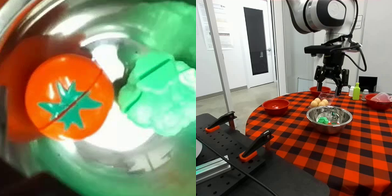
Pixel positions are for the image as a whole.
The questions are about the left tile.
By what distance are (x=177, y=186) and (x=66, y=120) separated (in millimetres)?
88

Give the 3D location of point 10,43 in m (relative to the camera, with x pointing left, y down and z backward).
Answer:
(0.055, -0.034, -0.289)

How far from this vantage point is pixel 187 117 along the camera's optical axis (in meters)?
0.325

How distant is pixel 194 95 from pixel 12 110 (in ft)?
0.399

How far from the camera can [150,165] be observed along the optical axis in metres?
0.356

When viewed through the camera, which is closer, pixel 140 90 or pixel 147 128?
pixel 140 90

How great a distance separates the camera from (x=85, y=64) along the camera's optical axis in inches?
12.53

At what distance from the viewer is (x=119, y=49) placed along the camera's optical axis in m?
0.340

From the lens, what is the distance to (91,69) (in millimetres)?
318

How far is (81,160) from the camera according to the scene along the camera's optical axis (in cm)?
35.5

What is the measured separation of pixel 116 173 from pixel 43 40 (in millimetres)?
112

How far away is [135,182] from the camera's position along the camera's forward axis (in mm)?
349

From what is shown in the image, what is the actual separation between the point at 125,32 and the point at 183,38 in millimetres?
40

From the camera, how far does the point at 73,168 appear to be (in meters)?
0.350

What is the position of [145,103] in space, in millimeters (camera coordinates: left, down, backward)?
(-31, 3, -322)

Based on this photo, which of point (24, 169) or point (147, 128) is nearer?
point (24, 169)
